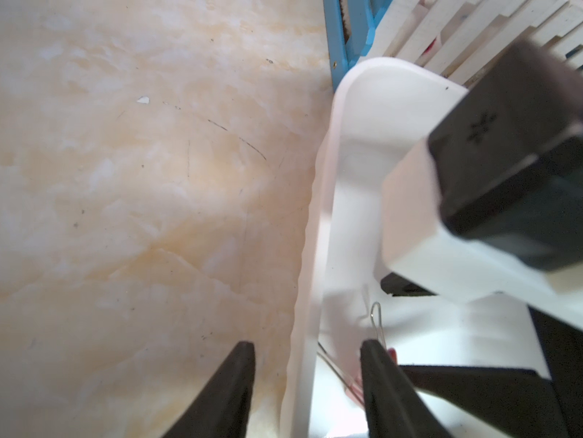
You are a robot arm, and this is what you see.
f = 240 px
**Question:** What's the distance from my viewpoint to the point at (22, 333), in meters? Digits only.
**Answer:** 0.124

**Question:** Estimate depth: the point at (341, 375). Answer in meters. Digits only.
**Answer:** 0.154

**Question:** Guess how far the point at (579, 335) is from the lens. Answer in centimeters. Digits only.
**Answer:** 7.5

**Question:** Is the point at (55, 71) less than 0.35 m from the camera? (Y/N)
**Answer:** Y

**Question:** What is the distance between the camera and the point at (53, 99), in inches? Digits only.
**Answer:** 6.0

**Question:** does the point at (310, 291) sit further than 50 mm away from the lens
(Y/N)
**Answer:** Y

